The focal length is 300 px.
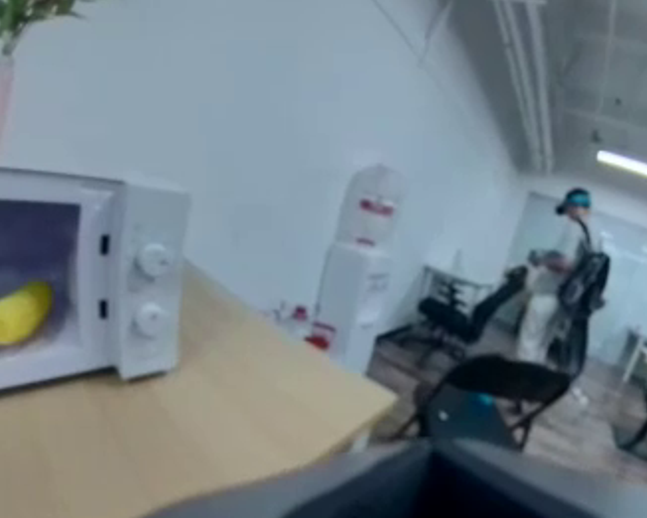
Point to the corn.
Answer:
[18, 312]

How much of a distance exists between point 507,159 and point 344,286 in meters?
3.422

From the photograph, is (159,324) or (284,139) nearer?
(159,324)

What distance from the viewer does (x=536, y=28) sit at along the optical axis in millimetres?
1492

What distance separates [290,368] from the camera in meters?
0.509

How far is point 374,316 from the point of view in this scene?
1747 millimetres

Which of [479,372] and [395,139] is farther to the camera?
[395,139]

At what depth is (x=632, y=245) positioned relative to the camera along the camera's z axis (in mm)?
2843

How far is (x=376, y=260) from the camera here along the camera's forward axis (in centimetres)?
161.9

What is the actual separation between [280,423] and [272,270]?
1.137 m

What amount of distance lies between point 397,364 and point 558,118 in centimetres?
385.3

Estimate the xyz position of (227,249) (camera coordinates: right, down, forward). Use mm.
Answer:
(-394, -43, 1282)

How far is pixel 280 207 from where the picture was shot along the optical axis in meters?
1.416

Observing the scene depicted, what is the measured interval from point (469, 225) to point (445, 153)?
3.989 feet

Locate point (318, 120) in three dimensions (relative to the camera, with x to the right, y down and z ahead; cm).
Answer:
(-4.7, -65.3, 140.9)

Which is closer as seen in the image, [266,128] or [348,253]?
[266,128]

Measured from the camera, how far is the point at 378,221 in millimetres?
1621

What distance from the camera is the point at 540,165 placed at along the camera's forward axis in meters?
3.683
